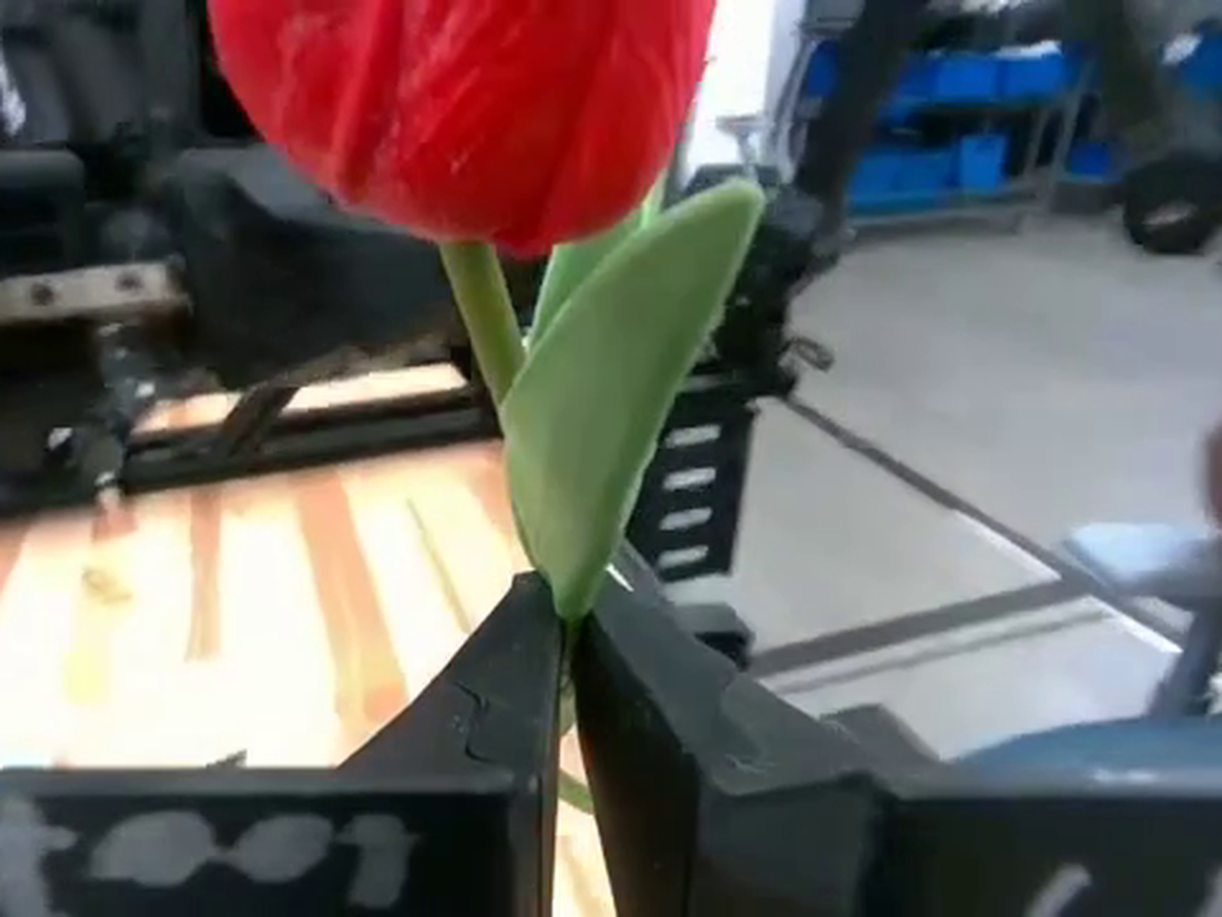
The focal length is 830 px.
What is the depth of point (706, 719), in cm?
6.6
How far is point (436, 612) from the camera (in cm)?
47.7
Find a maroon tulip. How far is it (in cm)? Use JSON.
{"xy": [477, 115], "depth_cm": 7.6}
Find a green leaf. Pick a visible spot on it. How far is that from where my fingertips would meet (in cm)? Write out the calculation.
Where the fingertips would meet: at (573, 610), depth: about 11.0 cm
Green leaf: at (619, 347), depth: about 8.6 cm
Ahead = object depth - fingertip depth = 8.6 - 11.0 = -2.4 cm
Right of the fingertips: about 0.3 cm
Down from the fingertips: about -3.1 cm
Total distance = sqrt(ahead^2 + right^2 + down^2) = sqrt((-2.4)^2 + 0.3^2 + (-3.1)^2) = 3.9 cm
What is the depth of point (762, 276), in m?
0.69
